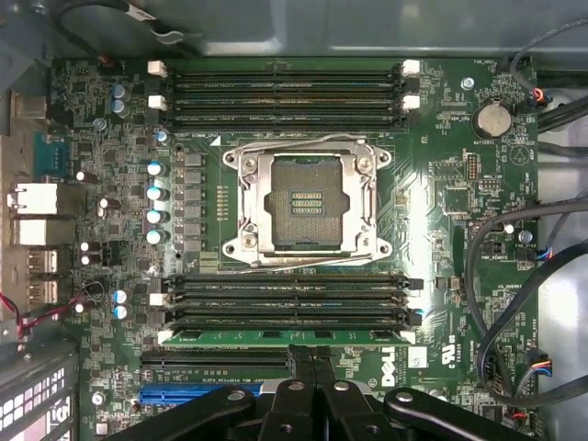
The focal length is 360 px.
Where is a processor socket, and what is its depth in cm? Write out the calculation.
Pixel: (307, 192)
Endpoints: (238, 200), (376, 200)
Span in pixels = 376 − 238 = 138 px
Physical span ≈ 8.3 cm
Distance from the camera = focal length × physical span ÷ span in pixels = 360 × 8.3 ÷ 138 = 21.7 cm
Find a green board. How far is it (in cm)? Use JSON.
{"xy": [450, 179], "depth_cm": 22.2}
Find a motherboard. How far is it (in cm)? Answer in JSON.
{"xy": [274, 204], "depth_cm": 21.9}
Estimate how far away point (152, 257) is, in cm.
22.4
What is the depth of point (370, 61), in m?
0.220
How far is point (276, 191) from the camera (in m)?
0.220
